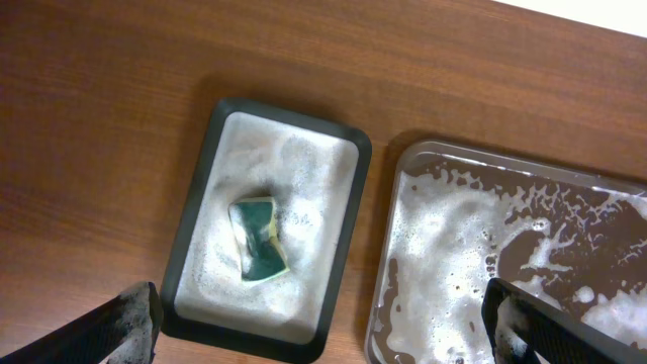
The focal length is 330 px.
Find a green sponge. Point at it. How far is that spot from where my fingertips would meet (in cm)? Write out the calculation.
Where the fingertips would meet: at (320, 299), depth ≈ 9.5 cm
Green sponge: at (253, 211), depth ≈ 36.7 cm
Ahead = object depth − fingertip depth = 36.7 − 9.5 = 27.2 cm
Right of the fingertips ≈ -7.8 cm
Down from the fingertips ≈ -0.2 cm
Distance = √(ahead² + right² + down²) = √(27.2² + (-7.8)² + (-0.2)²) = 28.3 cm
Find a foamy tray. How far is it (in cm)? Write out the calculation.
Location: (293, 157)
Edges: (183, 211), (346, 252)
Apparent size = √((346 − 183)² + (252 − 211)²) = 168 px
True size ≈ 19.9 cm
Distance = focal length × true size / apparent size = 330 × 19.9 / 168 = 39.1 cm
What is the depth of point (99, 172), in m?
0.392
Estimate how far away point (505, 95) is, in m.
0.446
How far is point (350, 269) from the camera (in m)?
0.410
